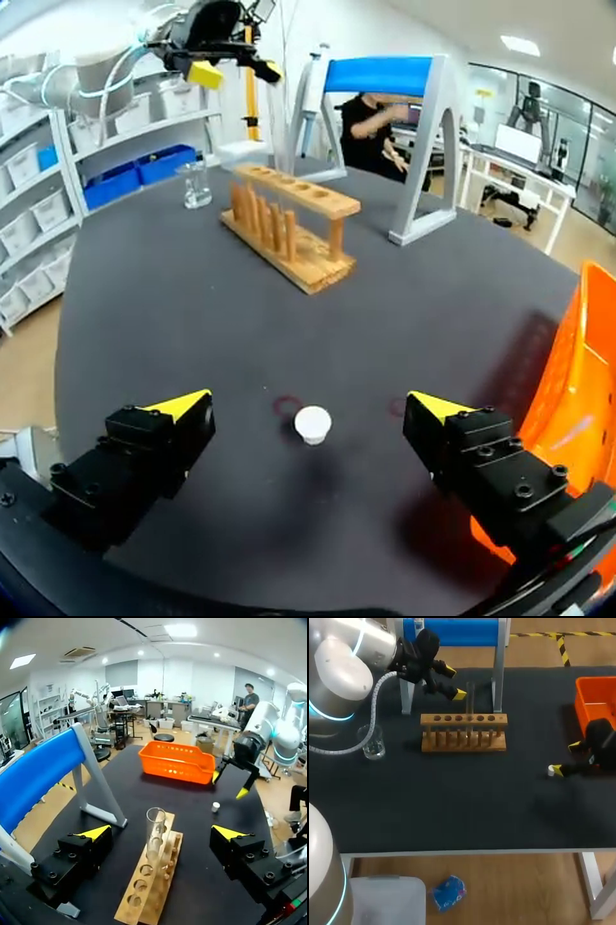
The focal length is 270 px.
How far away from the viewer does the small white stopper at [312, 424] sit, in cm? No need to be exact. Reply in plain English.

Approximately 15 centimeters.

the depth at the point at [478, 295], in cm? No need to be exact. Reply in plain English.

Maybe 27 centimeters.

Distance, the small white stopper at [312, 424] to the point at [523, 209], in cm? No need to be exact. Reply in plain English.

325 centimeters

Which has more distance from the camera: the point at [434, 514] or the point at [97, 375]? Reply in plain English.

It would be the point at [97, 375].

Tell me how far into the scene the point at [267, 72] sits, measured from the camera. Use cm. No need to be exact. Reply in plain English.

Approximately 24 centimeters.

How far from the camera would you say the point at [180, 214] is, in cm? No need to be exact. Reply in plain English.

The depth is 46 centimeters.

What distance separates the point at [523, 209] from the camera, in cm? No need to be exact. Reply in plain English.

211 centimeters or so.

